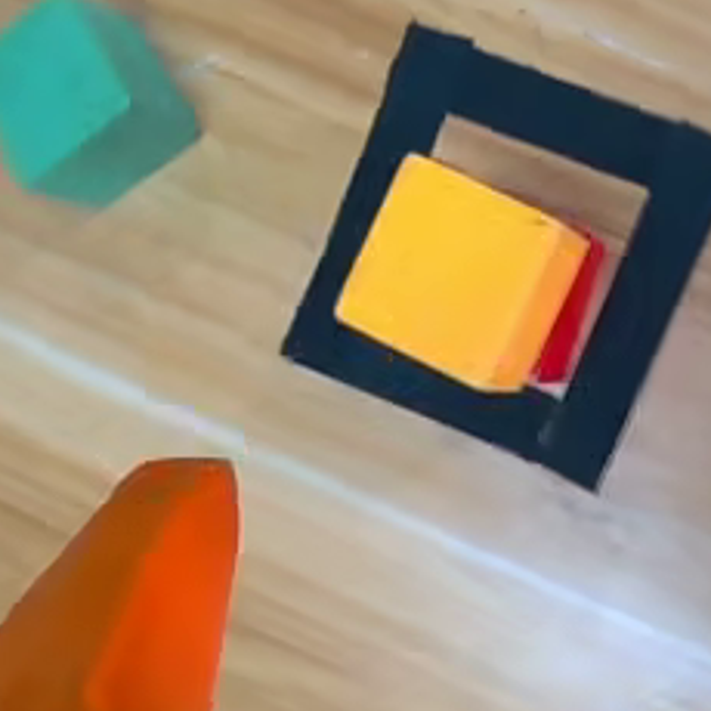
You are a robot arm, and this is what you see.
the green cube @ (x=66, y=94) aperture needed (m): 0.055
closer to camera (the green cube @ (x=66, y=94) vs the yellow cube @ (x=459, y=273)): yellow cube
